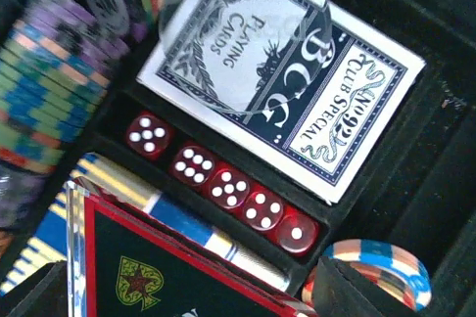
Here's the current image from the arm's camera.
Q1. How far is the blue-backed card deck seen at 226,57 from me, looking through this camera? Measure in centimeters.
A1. 14.1 cm.

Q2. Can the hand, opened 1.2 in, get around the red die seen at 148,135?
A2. Yes.

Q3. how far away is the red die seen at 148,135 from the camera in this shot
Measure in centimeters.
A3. 15.2 cm.

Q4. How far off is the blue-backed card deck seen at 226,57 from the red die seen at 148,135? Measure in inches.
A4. 1.7 in.

